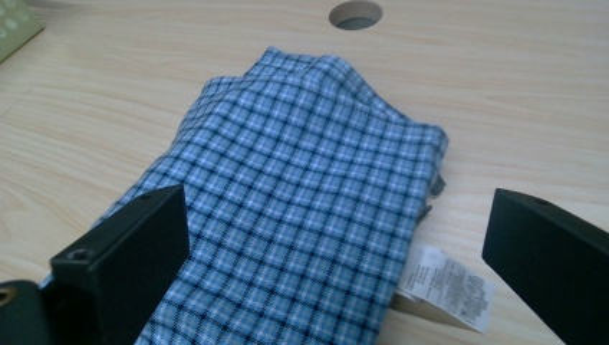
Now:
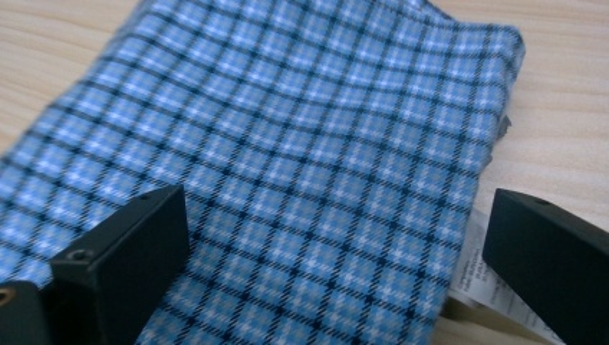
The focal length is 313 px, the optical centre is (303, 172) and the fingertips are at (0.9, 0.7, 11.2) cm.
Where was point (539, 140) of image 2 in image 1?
[465, 195]
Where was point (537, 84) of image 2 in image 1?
[465, 157]
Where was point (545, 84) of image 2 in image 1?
[469, 157]
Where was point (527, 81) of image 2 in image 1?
[459, 155]
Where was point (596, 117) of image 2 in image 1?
[500, 180]
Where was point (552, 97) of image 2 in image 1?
[473, 166]
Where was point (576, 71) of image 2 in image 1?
[490, 149]
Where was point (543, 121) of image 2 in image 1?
[467, 182]
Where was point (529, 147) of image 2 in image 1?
[458, 199]
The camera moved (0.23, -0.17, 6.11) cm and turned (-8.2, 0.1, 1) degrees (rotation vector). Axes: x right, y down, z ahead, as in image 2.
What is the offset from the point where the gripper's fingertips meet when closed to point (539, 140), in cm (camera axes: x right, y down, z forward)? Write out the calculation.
In image 1: (465, 195)
Lens distortion: small
Without the rotation = (465, 195) rotated by (8.2, -0.1, -1) degrees = (464, 147)
Parallax in x = 464 - 539 = -75 px
Pixels from centre = 464 - 303 = 161 px
Depth = (focal length * move right - pixels from centre * move ahead) / parallax = (313 * 0.23 - 161 * 6.11) / (-75) = (71.99 - 983.71) / (-75) = -911.72 / (-75) = 12.2 cm
Right of the camera = (x - centre x) * depth / focal length = (539 - 303) * 12.2 / 313 = 9.2 cm
Down from the camera = (y - centre y) * depth / focal length = (140 - 172) * 12.2 / 313 = -1.2 cm
From the fingertips = (right, down, depth) - fingertips = (9.2, -1.2, 12.2) - (0.9, 0.7, 11.2) = (8.3, -1.9, 1.0) cm
Between the fingers? no
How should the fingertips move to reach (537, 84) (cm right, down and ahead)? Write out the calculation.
In image 1: (465, 157)
Lens distortion: small
Without the rotation = (465, 157) rotated by (8.2, -0.1, -1) degrees = (467, 109)
Parallax in x = 467 - 537 = -70 px
Pixels from centre = 467 - 303 = 164 px
Depth = (focal length * move right - pixels from centre * move ahead) / parallax = (313 * 0.23 - 164 * 6.11) / (-70) = (71.99 - 1002.04) / (-70) = -930.05 / (-70) = 13.3 cm
Right of the camera = (x - centre x) * depth / focal length = (537 - 303) * 13.3 / 313 = 9.9 cm
Down from the camera = (y - centre y) * depth / focal length = (84 - 172) * 13.3 / 313 = -3.7 cm
From the fingertips = (right, down, depth) - fingertips = (9.9, -3.7, 13.3) - (0.9, 0.7, 11.2) = (9.0, -4.4, 2.1) cm
Between the fingers? no
